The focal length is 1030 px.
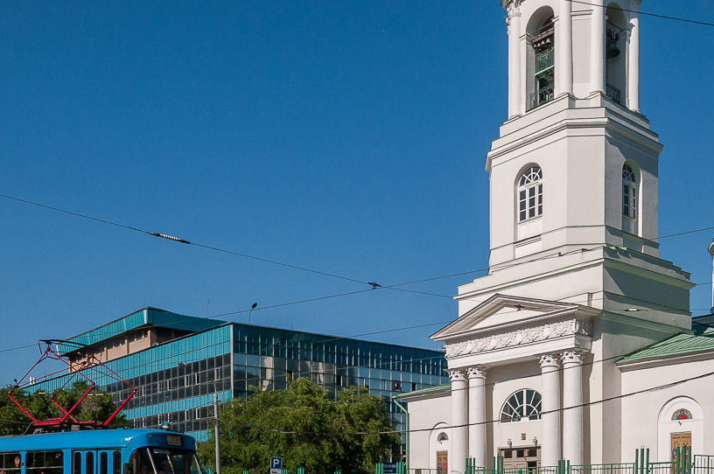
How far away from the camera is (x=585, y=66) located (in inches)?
1677

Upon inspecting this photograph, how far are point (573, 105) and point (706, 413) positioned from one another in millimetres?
13237

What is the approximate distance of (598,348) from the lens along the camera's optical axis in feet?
129

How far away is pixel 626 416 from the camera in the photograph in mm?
39203

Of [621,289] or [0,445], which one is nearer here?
[0,445]

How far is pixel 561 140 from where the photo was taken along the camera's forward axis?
4168 cm

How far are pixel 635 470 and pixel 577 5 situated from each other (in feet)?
63.0

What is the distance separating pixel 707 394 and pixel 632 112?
1285cm

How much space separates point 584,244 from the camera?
40.6 m

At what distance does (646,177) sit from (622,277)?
5400 millimetres

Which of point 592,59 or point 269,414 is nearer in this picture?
point 592,59

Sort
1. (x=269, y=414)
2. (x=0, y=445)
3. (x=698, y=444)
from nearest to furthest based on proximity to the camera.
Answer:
(x=0, y=445) → (x=698, y=444) → (x=269, y=414)

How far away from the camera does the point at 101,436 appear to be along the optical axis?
773 inches

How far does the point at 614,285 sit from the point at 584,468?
724cm

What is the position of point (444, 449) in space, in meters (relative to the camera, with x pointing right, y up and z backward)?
(3.91, -9.32, -46.30)

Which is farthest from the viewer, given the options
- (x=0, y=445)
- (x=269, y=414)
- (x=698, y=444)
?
(x=269, y=414)

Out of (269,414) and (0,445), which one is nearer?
(0,445)

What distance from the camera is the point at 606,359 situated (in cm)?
3932

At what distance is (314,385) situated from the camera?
54.9m

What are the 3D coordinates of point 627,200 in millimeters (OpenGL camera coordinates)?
(11396, 1532, -43083)

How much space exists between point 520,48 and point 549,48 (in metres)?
1.28

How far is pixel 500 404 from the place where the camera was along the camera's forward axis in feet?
140

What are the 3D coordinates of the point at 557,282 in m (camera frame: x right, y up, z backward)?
(7.95, -1.80, -40.84)
